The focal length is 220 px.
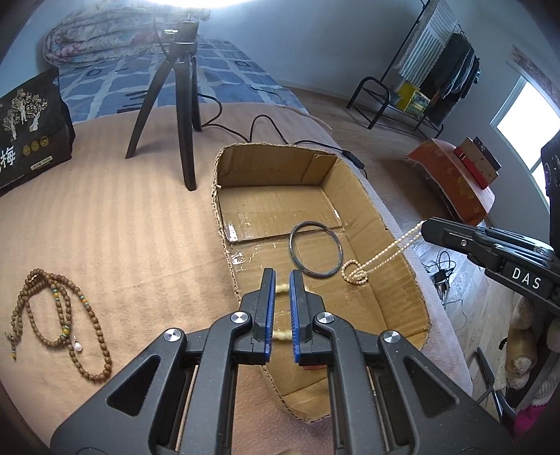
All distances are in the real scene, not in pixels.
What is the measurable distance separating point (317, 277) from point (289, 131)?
29.3 centimetres

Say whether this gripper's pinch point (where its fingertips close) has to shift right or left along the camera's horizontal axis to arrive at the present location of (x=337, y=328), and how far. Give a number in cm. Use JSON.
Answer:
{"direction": "right", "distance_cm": 2.1}

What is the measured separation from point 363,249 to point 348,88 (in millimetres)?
2013

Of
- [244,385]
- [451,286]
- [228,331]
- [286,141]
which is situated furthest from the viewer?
[451,286]

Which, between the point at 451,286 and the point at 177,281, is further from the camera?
the point at 451,286

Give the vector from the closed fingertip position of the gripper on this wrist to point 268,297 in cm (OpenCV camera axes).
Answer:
(-0.5, 0.0, -3.8)

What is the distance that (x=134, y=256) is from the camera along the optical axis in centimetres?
17.9

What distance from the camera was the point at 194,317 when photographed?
0.554ft

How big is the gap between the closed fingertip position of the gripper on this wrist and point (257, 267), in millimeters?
88

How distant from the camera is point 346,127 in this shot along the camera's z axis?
1.35m

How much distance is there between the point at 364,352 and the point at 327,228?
0.692 feet

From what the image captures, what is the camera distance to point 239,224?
9.18 inches

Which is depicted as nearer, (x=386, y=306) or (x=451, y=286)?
(x=386, y=306)

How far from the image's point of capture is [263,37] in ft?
3.55

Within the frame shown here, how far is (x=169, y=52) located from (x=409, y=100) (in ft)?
6.75

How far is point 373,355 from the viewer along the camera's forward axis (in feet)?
0.20

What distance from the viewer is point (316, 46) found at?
4.113ft

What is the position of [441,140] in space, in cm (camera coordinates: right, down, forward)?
(125.8, -63.2, 126.4)

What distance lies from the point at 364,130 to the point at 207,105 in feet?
4.63

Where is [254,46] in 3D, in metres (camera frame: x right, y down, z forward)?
(-0.183, -1.209, 1.121)

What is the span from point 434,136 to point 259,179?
306.8 centimetres

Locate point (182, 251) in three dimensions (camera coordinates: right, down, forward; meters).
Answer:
(-0.100, 0.031, 0.203)

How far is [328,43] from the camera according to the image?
1.25 metres

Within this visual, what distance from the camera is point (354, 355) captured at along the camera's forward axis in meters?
0.06

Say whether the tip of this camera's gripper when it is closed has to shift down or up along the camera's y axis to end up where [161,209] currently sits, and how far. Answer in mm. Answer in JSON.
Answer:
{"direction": "up", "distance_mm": 48}

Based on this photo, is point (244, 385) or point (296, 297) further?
point (244, 385)

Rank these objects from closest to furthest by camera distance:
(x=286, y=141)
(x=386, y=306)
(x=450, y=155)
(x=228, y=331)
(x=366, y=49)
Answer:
(x=228, y=331), (x=386, y=306), (x=286, y=141), (x=450, y=155), (x=366, y=49)
